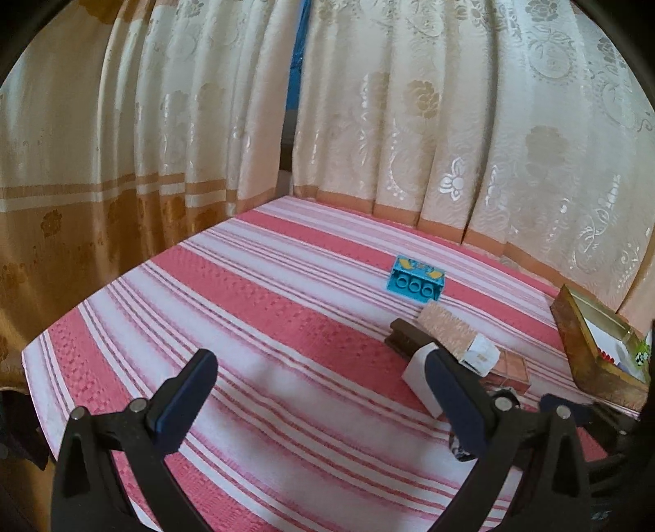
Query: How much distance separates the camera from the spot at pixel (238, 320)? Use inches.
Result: 8.5 inches.
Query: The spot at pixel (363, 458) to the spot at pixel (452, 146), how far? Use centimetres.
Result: 45.2 centimetres.
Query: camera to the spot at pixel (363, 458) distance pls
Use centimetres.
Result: 12.7 centimetres.
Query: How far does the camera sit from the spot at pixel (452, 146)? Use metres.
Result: 0.344 metres.
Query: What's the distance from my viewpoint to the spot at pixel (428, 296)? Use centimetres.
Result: 27.0 centimetres.
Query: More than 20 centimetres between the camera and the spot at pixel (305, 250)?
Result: Yes.
